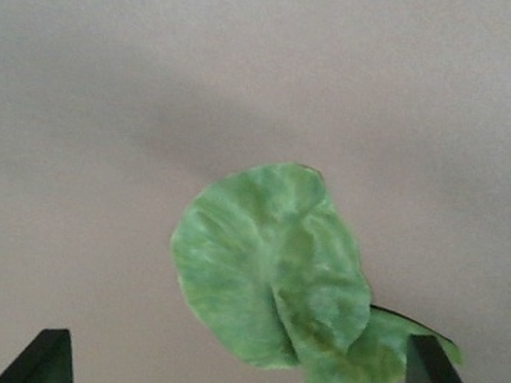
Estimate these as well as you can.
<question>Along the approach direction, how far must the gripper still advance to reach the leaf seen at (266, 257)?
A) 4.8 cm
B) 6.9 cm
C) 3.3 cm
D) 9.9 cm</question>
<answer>D) 9.9 cm</answer>
